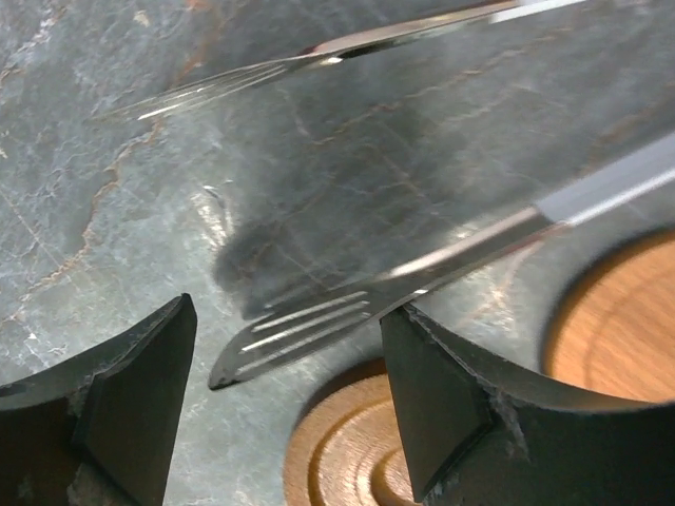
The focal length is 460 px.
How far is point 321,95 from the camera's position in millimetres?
142

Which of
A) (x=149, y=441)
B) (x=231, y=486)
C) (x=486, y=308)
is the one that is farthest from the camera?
(x=231, y=486)

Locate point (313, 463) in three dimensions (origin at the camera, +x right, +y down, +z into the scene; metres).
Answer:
(-0.009, 0.081, 0.176)

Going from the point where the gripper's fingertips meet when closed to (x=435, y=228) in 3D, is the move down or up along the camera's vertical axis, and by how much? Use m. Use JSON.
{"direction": "up", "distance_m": 0.025}

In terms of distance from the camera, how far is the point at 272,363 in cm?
17.4

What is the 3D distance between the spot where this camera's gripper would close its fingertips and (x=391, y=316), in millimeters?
34

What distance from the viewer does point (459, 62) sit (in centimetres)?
13.8

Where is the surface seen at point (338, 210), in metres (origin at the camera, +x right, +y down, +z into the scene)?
(0.000, -0.014, 0.154)

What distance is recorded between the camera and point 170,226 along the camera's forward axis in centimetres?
15.9

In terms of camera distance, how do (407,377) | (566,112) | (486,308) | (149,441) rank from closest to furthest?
(149,441)
(407,377)
(566,112)
(486,308)

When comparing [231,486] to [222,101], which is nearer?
[222,101]

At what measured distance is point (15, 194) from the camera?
15.8 centimetres

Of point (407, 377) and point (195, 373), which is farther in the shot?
point (195, 373)

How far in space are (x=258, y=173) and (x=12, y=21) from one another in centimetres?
9.5

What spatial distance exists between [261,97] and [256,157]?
0.75 inches

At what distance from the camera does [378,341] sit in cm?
16.8

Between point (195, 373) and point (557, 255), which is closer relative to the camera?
point (557, 255)

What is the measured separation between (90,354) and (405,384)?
0.08 meters

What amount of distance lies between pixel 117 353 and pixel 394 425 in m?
0.11

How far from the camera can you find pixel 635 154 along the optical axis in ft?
0.47

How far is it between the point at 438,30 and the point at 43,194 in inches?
5.72

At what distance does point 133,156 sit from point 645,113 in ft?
0.52

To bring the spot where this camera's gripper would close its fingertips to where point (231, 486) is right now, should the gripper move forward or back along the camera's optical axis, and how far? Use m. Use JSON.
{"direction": "forward", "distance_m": 0.047}

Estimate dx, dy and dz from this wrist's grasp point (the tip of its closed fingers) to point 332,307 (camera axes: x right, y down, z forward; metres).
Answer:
(0.015, 0.002, 0.017)

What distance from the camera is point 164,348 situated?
109mm

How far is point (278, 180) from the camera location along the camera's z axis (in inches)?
5.97

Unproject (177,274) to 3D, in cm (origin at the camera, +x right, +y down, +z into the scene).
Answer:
(-5.9, 0.8, 16.5)
